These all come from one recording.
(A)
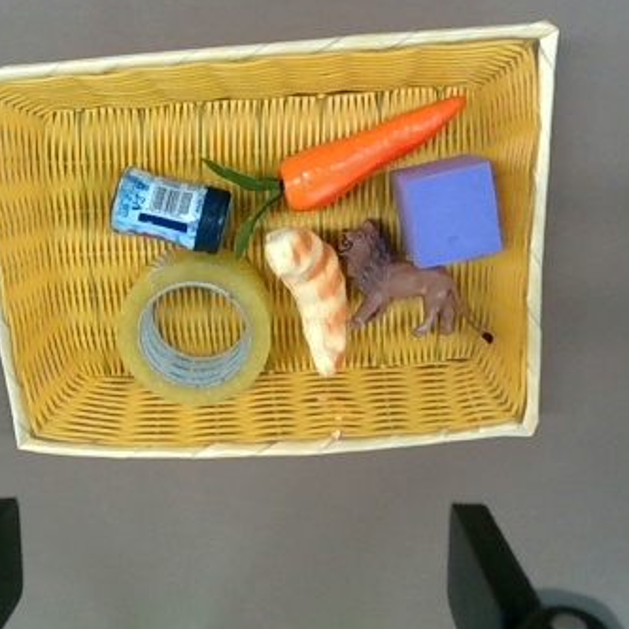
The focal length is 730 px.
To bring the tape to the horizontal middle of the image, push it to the right.
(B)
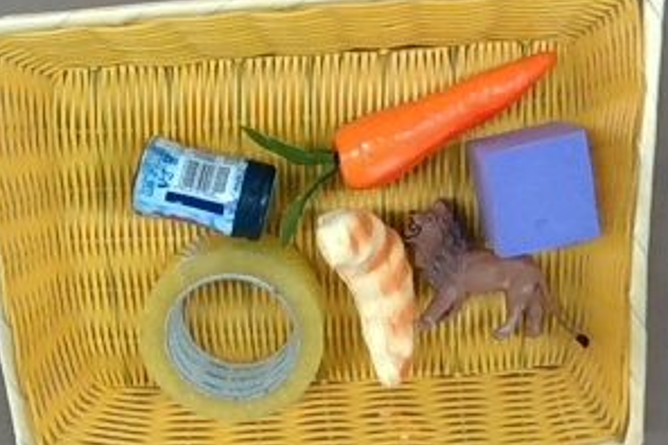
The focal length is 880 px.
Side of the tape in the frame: left.
